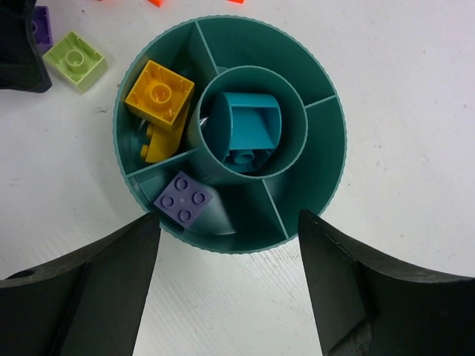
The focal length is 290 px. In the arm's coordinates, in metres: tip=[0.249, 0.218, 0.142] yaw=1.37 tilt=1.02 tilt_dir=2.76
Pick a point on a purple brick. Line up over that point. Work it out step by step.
Purple brick: at (183, 199)
Going straight down, the gripper lands at: (198, 217)
Error right in the image ≈ -0.016 m
Error up in the image ≈ 0.013 m
Image right, in the arm's axes = (cos(yaw), sin(yaw)) = (cos(1.37), sin(1.37)) = (0.199, 0.980)
Image up, in the arm's axes = (-sin(yaw), cos(yaw)) = (-0.980, 0.199)
Move = error right · image right + error up · image up = -0.016 · (0.199, 0.980) + 0.013 · (-0.980, 0.199) = (-0.016, -0.013) m
New position = tip + move = (0.249, 0.218) + (-0.016, -0.013) = (0.233, 0.205) m
Length of the move = √((-0.016)² + (-0.013)²) = 0.021 m
Lined up before moving (within 0.02 m)? 0.021 ≥ 0.02, so no
